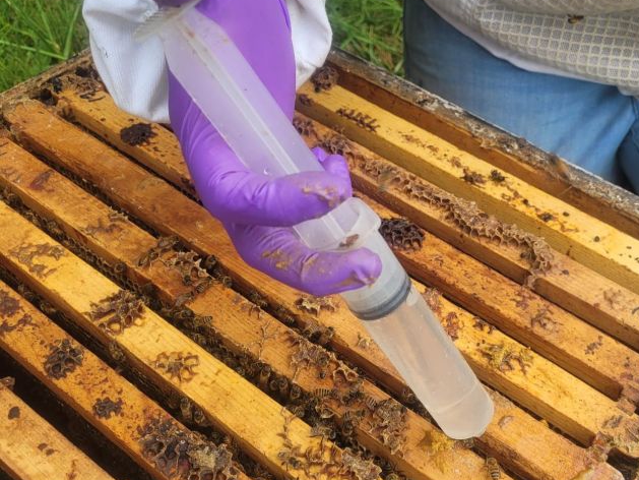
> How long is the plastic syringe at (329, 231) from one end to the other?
24.7 centimeters
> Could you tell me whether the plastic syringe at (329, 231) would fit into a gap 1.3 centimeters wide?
No
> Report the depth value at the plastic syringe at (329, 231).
56.4 centimeters
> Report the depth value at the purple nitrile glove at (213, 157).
60.1 centimeters
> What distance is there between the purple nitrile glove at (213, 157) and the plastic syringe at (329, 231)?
7.9 centimeters
